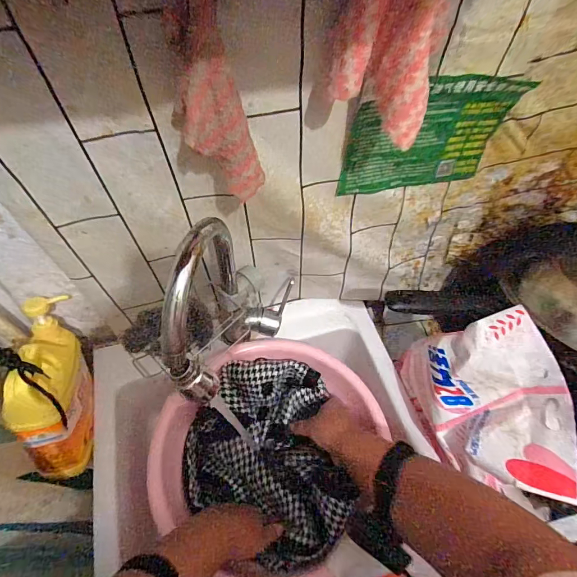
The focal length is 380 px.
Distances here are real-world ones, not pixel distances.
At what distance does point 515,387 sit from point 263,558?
38.6cm

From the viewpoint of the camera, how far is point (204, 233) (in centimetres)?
37.7

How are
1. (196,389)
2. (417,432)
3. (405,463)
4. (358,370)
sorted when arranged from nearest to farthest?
1. (196,389)
2. (405,463)
3. (417,432)
4. (358,370)

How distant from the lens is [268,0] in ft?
1.00

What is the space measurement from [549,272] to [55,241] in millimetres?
691

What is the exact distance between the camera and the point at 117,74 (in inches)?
12.74

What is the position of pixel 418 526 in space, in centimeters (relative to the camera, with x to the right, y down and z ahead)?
(14.3, 26.1, 42.3)

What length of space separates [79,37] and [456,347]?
0.52 meters

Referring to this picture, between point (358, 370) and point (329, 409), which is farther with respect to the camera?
point (358, 370)

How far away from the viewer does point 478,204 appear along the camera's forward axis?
58.5cm

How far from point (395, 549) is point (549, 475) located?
188mm

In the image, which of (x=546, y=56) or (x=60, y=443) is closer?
(x=546, y=56)

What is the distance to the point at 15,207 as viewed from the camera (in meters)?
0.41

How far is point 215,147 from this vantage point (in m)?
0.34

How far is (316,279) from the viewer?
2.130ft

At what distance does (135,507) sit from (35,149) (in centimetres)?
47.2

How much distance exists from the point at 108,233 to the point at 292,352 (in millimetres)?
335

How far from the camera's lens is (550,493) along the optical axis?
0.42m

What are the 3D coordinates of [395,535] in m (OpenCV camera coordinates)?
(0.121, 0.279, 0.435)

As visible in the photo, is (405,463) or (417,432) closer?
(405,463)

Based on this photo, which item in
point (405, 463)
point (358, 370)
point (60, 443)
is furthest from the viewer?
point (358, 370)

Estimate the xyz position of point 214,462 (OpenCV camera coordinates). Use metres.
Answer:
(-0.116, 0.270, 0.591)

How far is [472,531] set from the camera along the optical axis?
39.1 centimetres
